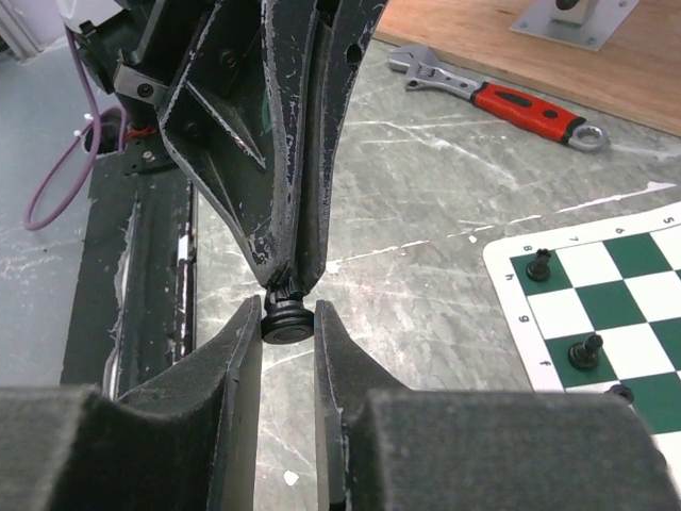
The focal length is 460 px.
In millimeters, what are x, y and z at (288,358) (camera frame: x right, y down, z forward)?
(-11, 21, 93)

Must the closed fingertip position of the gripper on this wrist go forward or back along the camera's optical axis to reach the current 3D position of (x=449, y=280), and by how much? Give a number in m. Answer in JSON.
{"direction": "forward", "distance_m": 0.246}

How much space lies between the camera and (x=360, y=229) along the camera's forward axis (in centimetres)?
43.7

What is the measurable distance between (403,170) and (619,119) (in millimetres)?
211

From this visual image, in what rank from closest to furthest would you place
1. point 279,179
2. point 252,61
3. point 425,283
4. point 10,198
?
point 279,179
point 252,61
point 425,283
point 10,198

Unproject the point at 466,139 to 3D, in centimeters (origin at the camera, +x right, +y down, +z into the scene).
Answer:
(12.7, -11.7, 47.8)

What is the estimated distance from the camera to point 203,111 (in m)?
0.17

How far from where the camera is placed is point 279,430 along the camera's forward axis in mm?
43

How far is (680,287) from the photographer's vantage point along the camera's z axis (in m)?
0.36

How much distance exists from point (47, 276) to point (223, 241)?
0.20 metres

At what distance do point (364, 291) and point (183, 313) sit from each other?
0.17 metres

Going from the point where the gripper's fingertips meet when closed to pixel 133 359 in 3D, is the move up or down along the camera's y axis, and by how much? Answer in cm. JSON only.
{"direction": "down", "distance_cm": 7.4}

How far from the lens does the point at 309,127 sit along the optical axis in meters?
0.15

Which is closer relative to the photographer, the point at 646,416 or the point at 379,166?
the point at 646,416

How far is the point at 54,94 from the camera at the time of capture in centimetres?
65.6

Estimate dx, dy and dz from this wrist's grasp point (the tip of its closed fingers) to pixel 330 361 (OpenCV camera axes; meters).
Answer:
(0.014, 0.004, -0.054)

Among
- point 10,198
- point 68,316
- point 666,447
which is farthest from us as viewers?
point 10,198

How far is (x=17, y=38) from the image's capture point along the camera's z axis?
2.335 ft

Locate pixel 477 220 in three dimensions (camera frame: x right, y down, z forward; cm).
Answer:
(12.1, -3.1, 42.2)

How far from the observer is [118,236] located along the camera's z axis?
0.47 meters

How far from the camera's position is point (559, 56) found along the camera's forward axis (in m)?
0.50

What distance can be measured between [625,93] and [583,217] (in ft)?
0.50

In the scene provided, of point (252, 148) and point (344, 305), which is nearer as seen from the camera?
point (252, 148)

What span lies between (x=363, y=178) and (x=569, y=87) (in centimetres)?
22.6

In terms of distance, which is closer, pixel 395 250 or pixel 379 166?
pixel 395 250

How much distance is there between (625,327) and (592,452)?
372 millimetres

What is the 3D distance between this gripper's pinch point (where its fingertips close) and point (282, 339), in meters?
0.04
